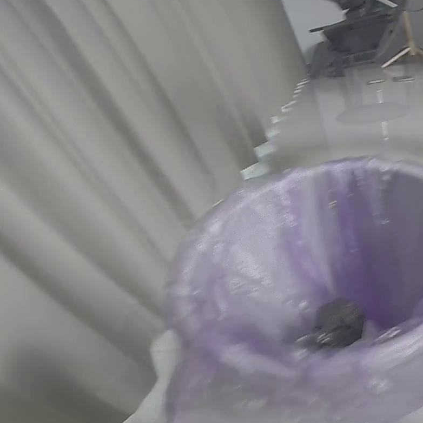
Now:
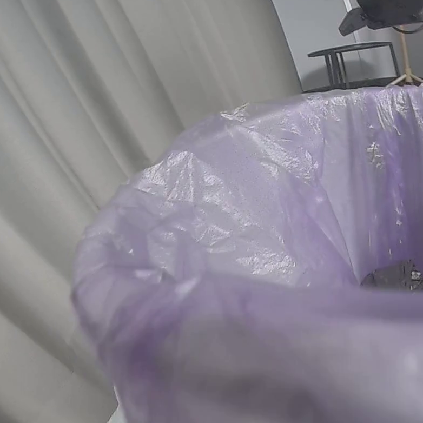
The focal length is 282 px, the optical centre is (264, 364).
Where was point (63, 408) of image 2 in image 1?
[120, 380]
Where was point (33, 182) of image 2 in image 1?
[85, 212]
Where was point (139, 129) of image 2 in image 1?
[156, 147]
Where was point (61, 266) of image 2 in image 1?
[110, 274]
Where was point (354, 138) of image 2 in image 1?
[320, 198]
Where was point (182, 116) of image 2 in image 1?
[189, 121]
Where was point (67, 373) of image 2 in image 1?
[124, 355]
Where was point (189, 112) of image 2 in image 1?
[195, 117]
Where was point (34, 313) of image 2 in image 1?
[93, 311]
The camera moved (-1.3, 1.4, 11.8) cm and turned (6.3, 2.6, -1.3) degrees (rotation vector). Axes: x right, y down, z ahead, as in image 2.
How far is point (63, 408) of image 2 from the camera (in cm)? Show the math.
Match in image 1: (120, 380)
Lens distortion: too large to triangulate
Depth by eye ≈ 28.2 cm
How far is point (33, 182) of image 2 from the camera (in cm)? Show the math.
Match in image 1: (85, 212)
Lens distortion: too large to triangulate
Depth by eye ≈ 21.4 cm
